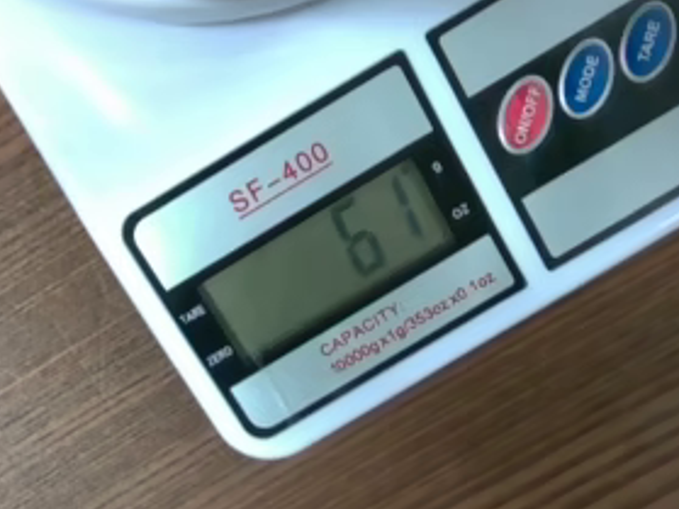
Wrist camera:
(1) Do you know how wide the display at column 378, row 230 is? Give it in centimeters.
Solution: 1.9 centimeters.
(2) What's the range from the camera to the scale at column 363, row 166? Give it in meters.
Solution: 0.161 meters.
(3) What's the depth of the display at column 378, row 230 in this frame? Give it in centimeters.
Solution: 16.4 centimeters.
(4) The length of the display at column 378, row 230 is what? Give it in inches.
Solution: 2.0 inches.
